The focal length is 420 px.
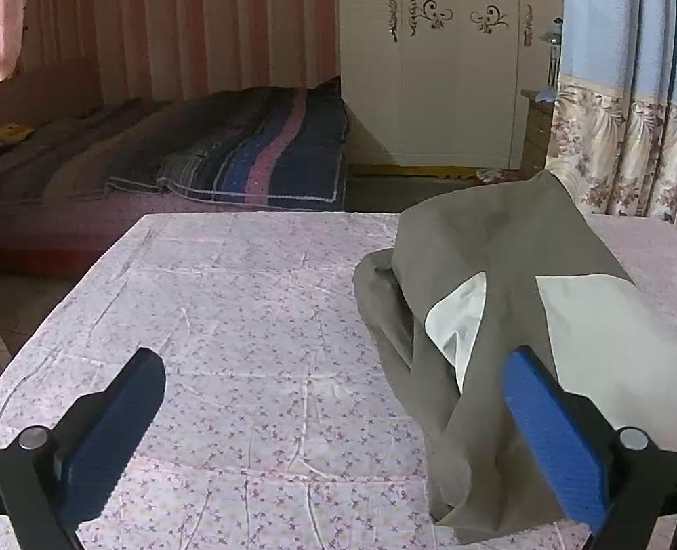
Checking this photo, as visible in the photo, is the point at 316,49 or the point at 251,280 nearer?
the point at 251,280

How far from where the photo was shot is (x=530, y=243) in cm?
36.9

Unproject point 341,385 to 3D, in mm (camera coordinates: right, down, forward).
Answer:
(3, 104, 384)

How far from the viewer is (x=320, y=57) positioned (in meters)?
2.951

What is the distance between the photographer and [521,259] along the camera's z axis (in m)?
0.352

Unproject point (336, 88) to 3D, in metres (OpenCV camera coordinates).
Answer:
(-0.011, -1.357, 2.849)

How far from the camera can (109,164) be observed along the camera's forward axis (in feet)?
5.187

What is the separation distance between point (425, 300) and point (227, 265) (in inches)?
12.47

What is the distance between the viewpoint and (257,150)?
64.47 inches

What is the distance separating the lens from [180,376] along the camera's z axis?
1.275ft

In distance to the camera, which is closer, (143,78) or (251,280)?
(251,280)

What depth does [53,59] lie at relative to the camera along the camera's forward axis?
2.466 meters

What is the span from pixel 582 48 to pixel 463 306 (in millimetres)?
584

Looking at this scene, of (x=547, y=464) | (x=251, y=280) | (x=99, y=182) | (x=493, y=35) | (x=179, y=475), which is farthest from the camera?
(x=493, y=35)

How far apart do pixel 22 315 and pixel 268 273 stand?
1666 mm

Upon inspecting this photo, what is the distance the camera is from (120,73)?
2.978 meters

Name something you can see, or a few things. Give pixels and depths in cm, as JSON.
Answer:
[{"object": "bed", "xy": [167, 154], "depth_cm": 163.1}, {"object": "pink floral cloth", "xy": [228, 344], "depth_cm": 43.1}, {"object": "white wardrobe", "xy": [437, 19], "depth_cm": 226.0}]

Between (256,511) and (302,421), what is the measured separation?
0.095 m
